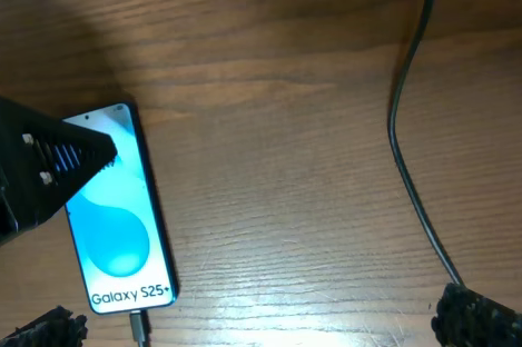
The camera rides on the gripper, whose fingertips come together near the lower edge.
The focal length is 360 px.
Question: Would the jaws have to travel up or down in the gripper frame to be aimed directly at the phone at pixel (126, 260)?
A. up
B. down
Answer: B.

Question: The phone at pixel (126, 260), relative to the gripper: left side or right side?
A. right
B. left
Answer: B.

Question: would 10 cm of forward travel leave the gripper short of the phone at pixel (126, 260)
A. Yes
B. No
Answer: A.

